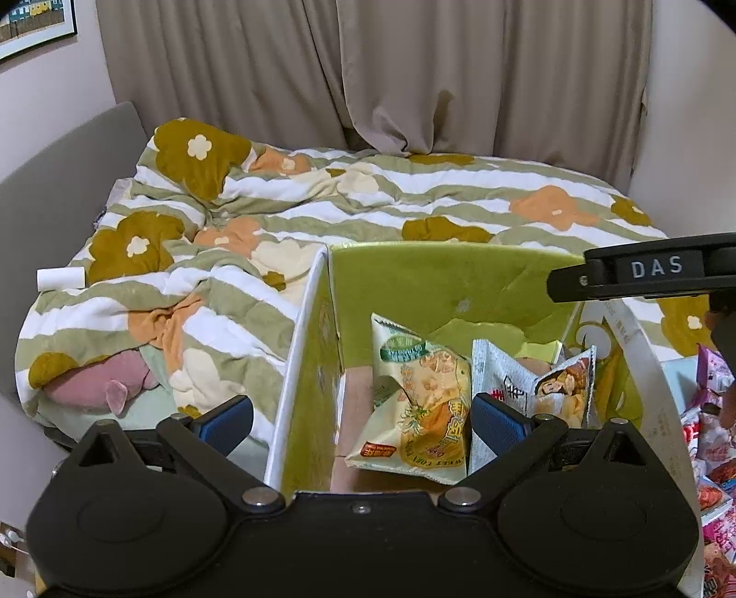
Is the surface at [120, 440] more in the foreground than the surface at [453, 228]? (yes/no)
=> Yes.
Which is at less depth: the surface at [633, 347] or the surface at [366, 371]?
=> The surface at [633, 347].
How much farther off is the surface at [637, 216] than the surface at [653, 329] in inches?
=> 11.0 inches.
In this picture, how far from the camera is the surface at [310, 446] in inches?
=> 7.7 inches.
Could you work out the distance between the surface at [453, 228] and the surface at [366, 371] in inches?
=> 23.1 inches.
